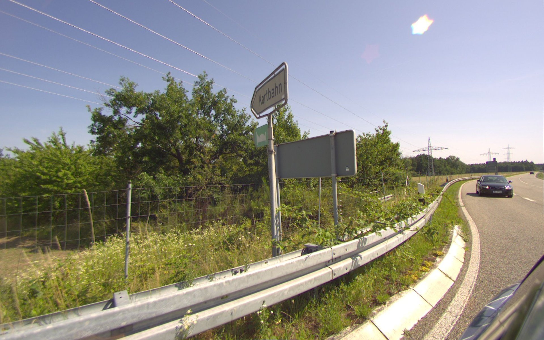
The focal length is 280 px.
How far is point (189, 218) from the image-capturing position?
42.3ft

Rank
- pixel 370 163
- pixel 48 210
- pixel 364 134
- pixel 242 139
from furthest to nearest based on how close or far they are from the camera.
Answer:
pixel 370 163, pixel 364 134, pixel 48 210, pixel 242 139

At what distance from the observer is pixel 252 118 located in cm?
1532

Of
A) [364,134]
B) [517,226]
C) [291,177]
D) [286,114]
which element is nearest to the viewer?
[291,177]

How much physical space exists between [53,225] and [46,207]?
139 centimetres

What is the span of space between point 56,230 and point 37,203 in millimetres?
2367

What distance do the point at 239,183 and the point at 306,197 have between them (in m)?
4.83

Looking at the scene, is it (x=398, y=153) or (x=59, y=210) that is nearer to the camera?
(x=59, y=210)

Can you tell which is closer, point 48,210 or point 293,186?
point 293,186

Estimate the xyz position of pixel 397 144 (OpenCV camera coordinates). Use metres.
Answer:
(11.09, -1.81, 24.23)

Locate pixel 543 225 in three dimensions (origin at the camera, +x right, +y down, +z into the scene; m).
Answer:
(7.69, 1.59, 7.85)

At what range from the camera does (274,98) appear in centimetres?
328

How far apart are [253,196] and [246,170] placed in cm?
423

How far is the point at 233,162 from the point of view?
1853cm

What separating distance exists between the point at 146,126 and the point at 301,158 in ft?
31.5

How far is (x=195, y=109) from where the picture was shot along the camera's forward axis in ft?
43.4

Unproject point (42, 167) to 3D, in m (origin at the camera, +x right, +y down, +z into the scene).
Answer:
(-12.39, 0.06, 15.43)

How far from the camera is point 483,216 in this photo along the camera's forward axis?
9372 mm

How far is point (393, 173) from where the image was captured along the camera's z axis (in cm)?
2338

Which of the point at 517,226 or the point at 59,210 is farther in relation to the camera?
the point at 59,210

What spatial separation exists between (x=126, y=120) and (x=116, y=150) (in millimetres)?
2050

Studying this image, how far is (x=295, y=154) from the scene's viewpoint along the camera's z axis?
601 centimetres

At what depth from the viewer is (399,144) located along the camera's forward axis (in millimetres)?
24117
